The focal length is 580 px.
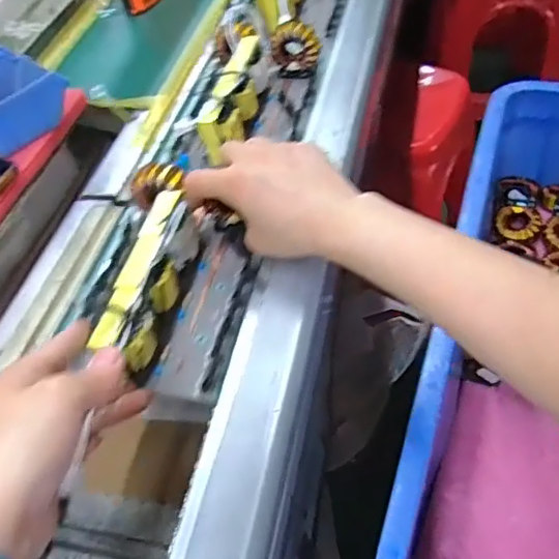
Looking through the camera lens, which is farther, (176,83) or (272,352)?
(176,83)

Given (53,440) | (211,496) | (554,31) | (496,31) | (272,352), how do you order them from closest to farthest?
(53,440) < (211,496) < (272,352) < (554,31) < (496,31)

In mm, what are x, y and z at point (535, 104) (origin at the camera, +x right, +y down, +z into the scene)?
(296, -203, 671)

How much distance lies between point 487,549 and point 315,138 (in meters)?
0.383

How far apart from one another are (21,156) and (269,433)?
0.353 meters

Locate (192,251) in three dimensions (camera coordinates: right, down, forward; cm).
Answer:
(-6.6, -2.1, 43.7)

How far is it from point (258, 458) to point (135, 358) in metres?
0.101

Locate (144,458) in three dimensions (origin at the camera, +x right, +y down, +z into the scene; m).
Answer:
(-0.107, 0.141, 0.460)

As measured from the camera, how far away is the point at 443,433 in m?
0.540

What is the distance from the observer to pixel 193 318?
0.417 meters

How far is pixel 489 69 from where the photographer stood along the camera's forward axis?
2112 mm

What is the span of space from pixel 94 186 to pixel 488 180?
36.7cm

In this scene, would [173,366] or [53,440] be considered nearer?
[53,440]

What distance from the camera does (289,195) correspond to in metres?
0.369

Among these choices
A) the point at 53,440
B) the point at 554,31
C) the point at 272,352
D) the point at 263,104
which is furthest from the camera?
the point at 554,31

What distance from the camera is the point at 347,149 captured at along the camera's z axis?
1.658 ft

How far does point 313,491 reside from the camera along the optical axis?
49.0 cm

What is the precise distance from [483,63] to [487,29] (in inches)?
5.61

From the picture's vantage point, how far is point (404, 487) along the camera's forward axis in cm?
36.8

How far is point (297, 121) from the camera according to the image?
1.792ft

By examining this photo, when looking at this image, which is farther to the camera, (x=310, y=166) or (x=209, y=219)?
(x=209, y=219)

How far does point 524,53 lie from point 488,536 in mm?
1685

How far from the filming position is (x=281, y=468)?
1.100 feet
